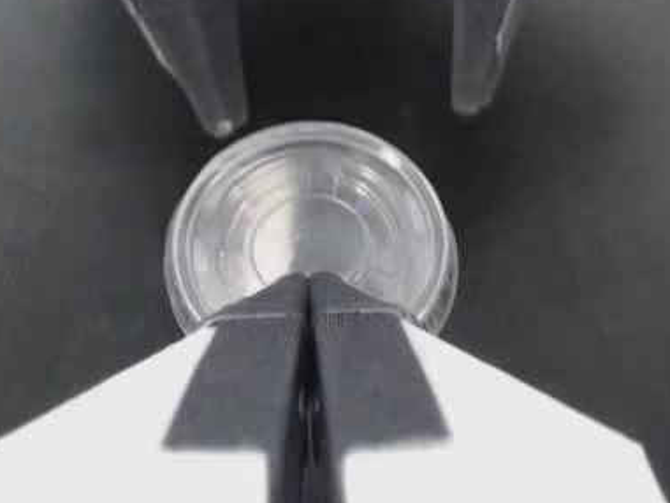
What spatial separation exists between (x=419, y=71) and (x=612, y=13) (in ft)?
0.132

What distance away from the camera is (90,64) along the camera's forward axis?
0.732ft

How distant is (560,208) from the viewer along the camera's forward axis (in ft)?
0.675

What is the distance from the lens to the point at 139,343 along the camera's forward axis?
0.199m

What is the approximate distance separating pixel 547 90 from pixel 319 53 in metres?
0.045

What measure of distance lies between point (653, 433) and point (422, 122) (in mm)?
71

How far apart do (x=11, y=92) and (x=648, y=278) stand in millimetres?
127

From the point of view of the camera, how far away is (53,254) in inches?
8.16

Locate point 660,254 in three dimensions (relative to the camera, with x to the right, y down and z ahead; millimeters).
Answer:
(58, 0, 201)

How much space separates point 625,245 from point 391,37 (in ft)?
0.201

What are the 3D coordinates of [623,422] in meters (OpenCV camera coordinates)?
(0.049, 0.029, 0.190)

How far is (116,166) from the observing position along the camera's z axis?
21.4 centimetres

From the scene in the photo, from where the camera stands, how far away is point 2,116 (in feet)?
0.720

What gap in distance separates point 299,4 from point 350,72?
0.019m

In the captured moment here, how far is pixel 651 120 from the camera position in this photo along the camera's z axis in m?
0.212

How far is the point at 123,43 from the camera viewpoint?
225 mm

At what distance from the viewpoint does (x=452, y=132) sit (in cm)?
21.3

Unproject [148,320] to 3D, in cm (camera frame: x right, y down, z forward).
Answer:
(-3.3, 1.2, 20.1)
